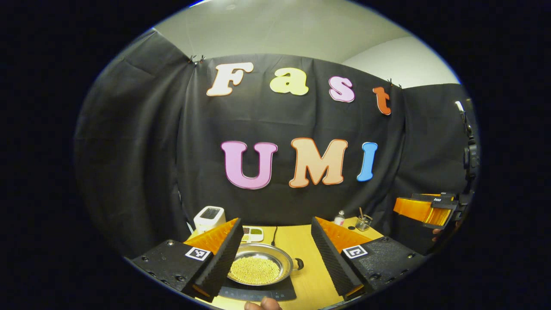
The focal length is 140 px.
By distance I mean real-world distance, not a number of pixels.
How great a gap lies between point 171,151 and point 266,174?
597 mm

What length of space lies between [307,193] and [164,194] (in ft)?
2.821

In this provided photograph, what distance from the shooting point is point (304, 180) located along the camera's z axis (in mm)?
725

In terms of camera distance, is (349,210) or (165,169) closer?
(165,169)

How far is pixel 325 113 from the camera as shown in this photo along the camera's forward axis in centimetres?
69.1

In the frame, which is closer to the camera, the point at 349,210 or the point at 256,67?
the point at 256,67

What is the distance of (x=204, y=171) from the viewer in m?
0.723

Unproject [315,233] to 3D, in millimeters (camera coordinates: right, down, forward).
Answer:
(41, 91, 120)

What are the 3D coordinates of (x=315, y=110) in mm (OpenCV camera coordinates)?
(213, -287, 686)

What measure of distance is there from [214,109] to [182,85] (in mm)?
347

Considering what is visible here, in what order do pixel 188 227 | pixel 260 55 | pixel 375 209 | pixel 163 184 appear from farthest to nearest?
1. pixel 375 209
2. pixel 188 227
3. pixel 260 55
4. pixel 163 184

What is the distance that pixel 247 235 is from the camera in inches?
25.07

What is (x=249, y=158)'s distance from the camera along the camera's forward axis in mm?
713

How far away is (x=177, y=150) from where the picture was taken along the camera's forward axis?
0.692 metres

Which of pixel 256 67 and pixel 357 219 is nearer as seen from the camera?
pixel 256 67

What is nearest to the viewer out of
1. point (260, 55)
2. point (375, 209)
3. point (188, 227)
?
point (260, 55)

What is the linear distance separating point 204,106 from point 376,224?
1.654 metres

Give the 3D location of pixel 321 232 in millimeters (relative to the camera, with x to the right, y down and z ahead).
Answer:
(42, 78, 103)

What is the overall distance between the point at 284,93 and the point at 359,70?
648 millimetres

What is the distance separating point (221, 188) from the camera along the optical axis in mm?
737

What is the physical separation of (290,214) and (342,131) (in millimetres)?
631

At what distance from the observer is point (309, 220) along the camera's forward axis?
0.784m

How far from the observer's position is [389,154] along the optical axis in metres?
0.733
